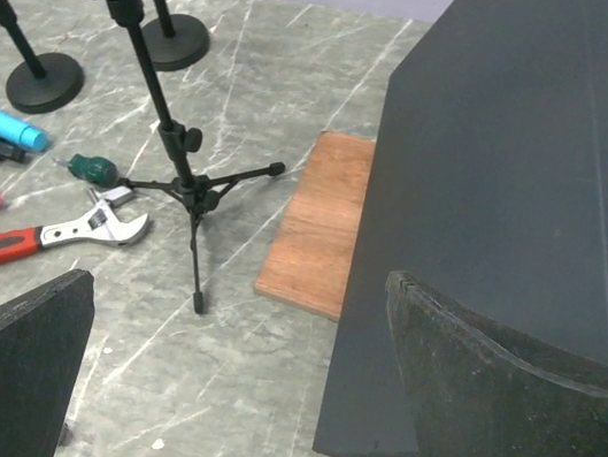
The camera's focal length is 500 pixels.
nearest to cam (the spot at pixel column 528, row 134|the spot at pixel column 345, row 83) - the spot at pixel column 528, row 134
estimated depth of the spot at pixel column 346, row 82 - 666 millimeters
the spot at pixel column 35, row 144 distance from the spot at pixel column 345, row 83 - 409 millimeters
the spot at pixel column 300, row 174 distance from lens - 593 millimeters
